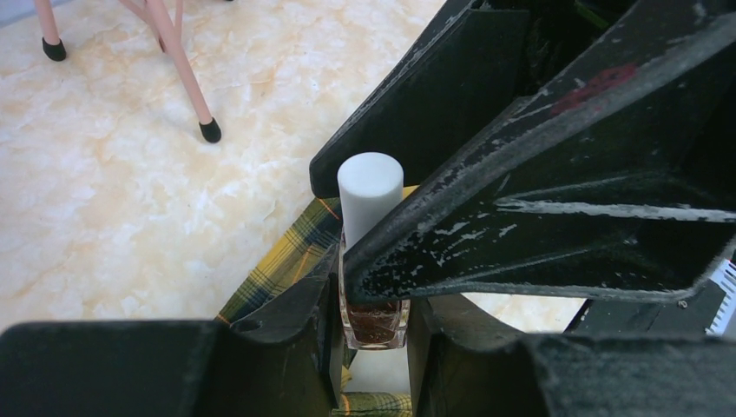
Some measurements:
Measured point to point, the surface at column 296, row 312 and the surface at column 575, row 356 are 6 centimeters apart.
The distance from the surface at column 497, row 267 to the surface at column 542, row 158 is 3 centimeters.
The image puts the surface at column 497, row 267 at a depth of 9 centimeters.
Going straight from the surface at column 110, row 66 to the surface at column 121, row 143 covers 11 centimeters.
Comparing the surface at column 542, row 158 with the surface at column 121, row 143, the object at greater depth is the surface at column 121, row 143.
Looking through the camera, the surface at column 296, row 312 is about 8 centimeters away.
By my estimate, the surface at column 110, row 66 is 45 centimeters from the camera.
